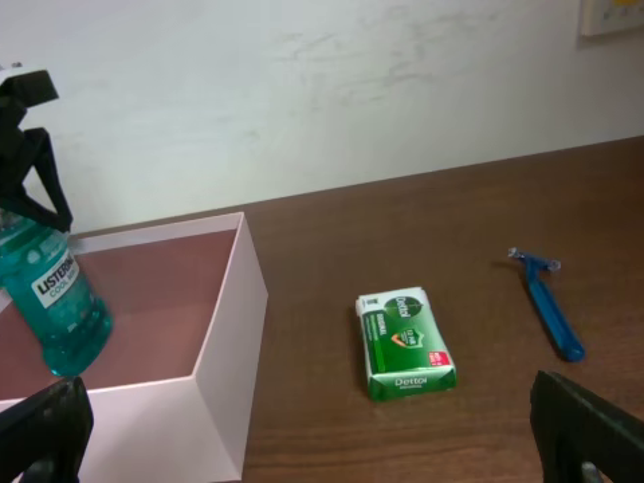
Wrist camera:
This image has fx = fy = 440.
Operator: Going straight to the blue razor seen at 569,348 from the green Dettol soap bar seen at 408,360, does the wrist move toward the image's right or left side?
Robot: Right.
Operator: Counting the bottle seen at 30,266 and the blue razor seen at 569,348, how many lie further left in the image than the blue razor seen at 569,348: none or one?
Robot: One.
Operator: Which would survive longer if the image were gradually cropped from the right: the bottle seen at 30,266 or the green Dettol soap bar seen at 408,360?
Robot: The bottle.
